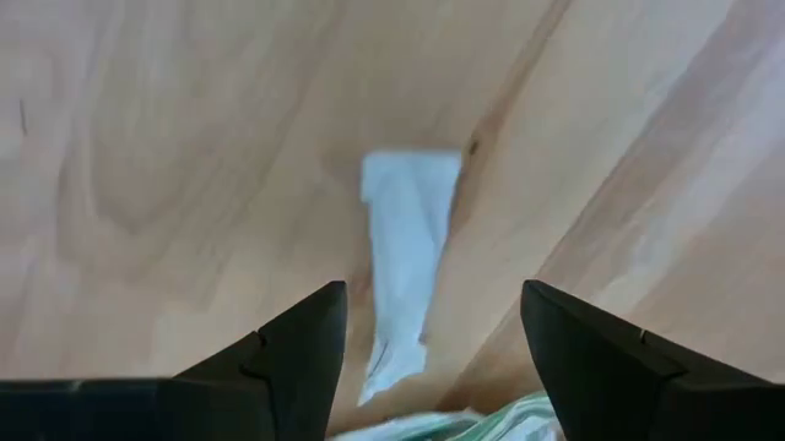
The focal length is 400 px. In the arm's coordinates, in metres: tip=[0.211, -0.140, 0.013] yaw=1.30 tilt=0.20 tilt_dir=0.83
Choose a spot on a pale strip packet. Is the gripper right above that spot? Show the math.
Pale strip packet: at (402, 265)
Where the gripper would land: (419, 265)
Offset right in the image ≈ -0.005 m
Offset up in the image ≈ 0.001 m
Image right, in the arm's axes = (cos(yaw), sin(yaw)) = (cos(1.30), sin(1.30)) = (0.267, 0.964)
Image up, in the arm's axes = (-sin(yaw), cos(yaw)) = (-0.964, 0.267)
Move = offset right × image right + offset up × image up = -0.005 × (0.267, 0.964) + 0.001 × (-0.964, 0.267) = (-0.002, -0.005) m
Target = tip + move = (0.211, -0.140) + (-0.002, -0.005) = (0.209, -0.145) m
Length of the move = √((-0.002)² + (-0.005)²) = 0.005 m
Lined up (within 0.02 m)? 0.005 < 0.02, so yes
